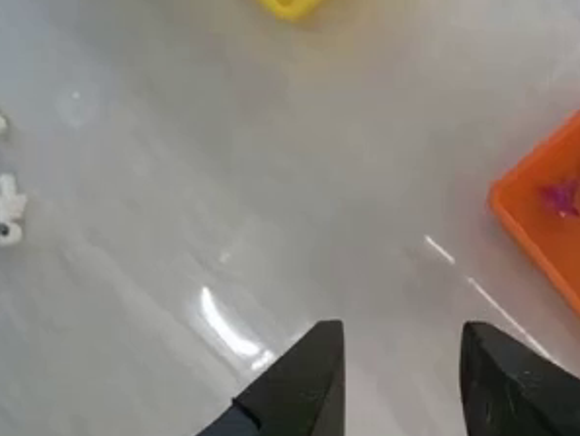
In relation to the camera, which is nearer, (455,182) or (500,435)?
(500,435)

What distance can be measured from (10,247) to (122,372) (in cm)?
8.5

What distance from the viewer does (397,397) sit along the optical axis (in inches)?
12.50

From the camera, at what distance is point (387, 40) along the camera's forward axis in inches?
12.89

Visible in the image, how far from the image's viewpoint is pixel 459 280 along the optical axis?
1.044 feet

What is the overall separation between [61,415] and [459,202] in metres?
0.230

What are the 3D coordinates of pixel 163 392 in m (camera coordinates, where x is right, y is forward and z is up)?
(-0.064, 0.326, -0.088)

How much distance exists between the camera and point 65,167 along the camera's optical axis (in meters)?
0.336

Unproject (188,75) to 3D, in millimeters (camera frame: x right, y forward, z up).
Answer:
(-50, 334, 72)

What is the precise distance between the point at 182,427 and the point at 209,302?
0.065m

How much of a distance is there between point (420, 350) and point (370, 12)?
0.575ft

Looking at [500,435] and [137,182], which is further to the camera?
[137,182]

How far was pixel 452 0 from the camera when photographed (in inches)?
12.83

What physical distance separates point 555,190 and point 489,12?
0.098m

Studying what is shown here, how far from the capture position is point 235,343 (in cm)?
32.5

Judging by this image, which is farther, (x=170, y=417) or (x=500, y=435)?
(x=170, y=417)

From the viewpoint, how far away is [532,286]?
0.315 m

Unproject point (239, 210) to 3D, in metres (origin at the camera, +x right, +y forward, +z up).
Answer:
(-0.025, 0.328, 0.004)

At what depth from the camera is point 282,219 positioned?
0.327 metres

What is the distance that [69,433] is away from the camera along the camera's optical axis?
0.329 metres

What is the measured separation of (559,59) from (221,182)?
0.185 meters
